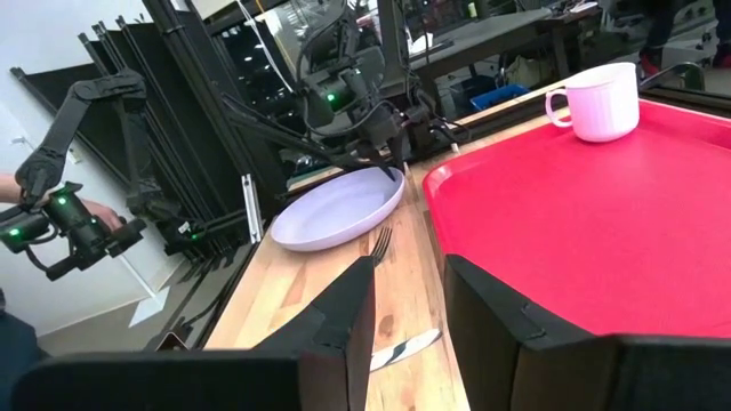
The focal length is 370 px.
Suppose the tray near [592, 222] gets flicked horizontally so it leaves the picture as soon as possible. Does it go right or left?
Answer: Right.
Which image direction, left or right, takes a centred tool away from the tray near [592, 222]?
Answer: Left.
